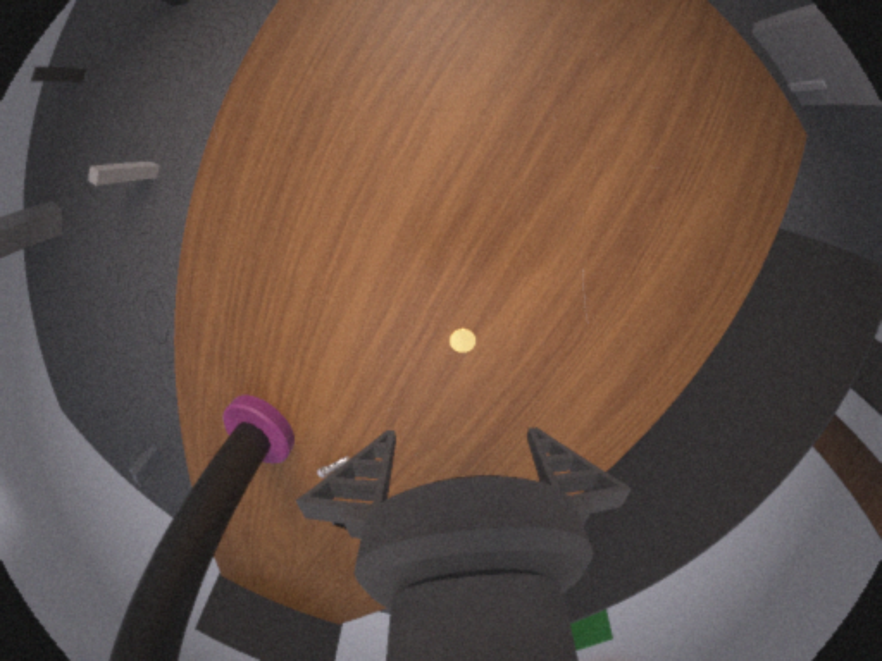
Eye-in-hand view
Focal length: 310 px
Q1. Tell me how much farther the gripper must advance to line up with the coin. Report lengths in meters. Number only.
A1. 0.111

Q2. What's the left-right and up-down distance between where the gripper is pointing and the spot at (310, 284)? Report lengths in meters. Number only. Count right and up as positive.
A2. [-0.116, +0.048]

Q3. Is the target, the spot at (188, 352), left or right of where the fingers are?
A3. left

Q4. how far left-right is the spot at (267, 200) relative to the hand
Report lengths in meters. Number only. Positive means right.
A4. -0.148

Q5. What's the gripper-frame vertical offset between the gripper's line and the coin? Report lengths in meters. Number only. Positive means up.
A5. +0.003

